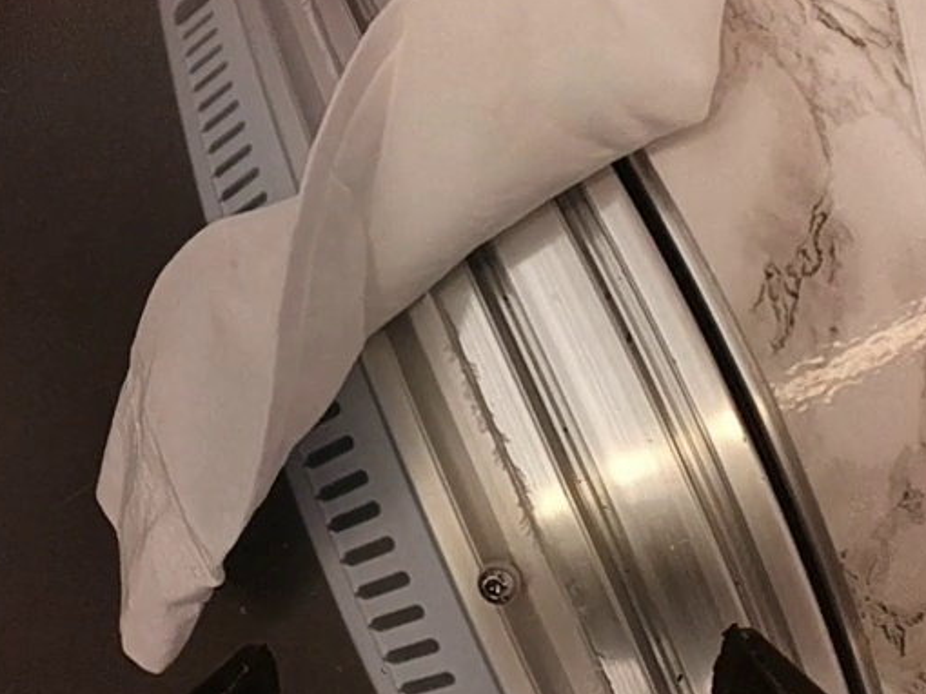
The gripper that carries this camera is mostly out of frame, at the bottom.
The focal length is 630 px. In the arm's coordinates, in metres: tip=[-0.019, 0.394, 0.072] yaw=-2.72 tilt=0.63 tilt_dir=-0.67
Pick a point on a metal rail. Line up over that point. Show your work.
Metal rail: pixel (645, 476)
Spot straight below the gripper: (569, 583)
Offset right in the picture ~ 0.020 m
Offset up in the picture ~ 0.028 m
Picture right, in the arm's axes = (cos(yaw), sin(yaw)) = (cos(-2.72), sin(-2.72)) = (-0.912, -0.409)
Picture up, in the arm's axes = (-sin(yaw), cos(yaw)) = (0.409, -0.912)
Move = offset right * picture right + offset up * picture up = 0.020 * (-0.912, -0.409) + 0.028 * (0.409, -0.912) = (-0.007, -0.034) m
Goal = tip + move = (-0.019, 0.394) + (-0.007, -0.034) = (-0.026, 0.360) m
Distance to move = sqrt((-0.007)**2 + (-0.034)**2) = 0.035 m
Lined up already (within 0.02 m)? 0.035 >= 0.02, so no
